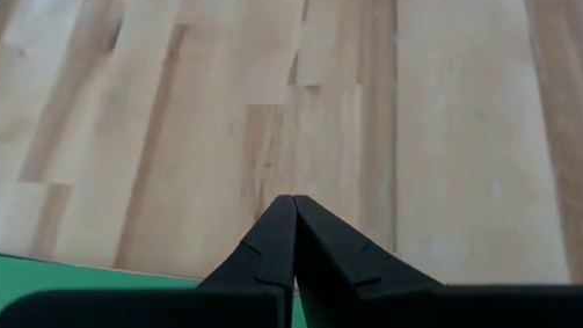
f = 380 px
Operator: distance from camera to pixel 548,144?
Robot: 19.0 centimetres
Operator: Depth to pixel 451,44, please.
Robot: 21.6 centimetres
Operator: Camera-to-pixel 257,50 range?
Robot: 23.7 centimetres
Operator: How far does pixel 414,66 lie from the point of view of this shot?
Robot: 21.5 centimetres
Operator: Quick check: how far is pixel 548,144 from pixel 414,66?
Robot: 7.6 centimetres
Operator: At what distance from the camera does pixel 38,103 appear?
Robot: 25.3 centimetres
